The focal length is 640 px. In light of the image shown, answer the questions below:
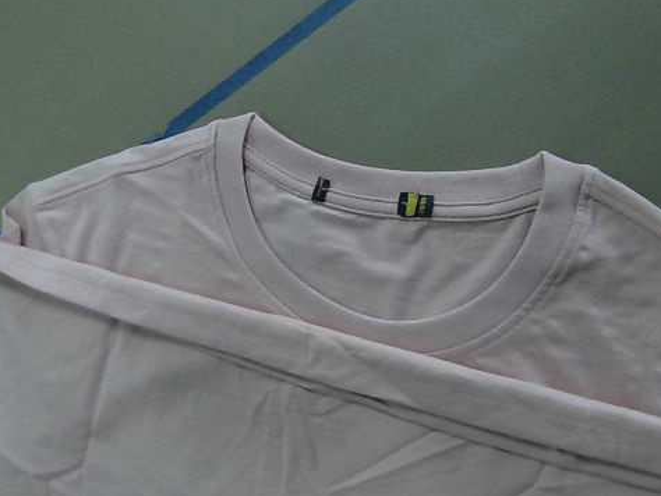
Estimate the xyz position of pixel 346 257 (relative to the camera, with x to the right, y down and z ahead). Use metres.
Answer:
(0.008, 0.005, 0.326)

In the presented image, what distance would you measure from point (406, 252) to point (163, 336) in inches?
5.53

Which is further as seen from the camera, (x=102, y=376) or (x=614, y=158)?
(x=102, y=376)

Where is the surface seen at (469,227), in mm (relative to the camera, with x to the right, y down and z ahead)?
(66, -10, 306)

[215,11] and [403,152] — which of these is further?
[215,11]

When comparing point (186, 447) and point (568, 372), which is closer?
point (568, 372)

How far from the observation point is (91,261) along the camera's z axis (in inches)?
14.74

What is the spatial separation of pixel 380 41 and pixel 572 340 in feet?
0.58

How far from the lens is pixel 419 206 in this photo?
31.5 cm

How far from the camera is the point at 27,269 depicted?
0.39 metres

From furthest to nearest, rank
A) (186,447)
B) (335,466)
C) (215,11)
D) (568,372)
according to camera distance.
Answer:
(215,11)
(186,447)
(335,466)
(568,372)

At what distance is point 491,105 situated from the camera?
30.8 centimetres

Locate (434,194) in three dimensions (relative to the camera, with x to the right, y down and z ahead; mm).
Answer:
(51, -26, 313)

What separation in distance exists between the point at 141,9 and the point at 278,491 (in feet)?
0.93

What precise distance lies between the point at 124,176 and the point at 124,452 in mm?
154

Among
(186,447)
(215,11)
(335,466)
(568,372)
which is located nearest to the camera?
(568,372)

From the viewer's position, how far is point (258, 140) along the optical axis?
348 mm

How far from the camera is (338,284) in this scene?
32.5 cm

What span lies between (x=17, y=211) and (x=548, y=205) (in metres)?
0.31

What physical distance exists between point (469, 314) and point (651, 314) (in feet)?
0.26

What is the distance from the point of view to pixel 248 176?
1.141ft

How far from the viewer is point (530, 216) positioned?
0.30 metres

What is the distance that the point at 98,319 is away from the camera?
14.60 inches
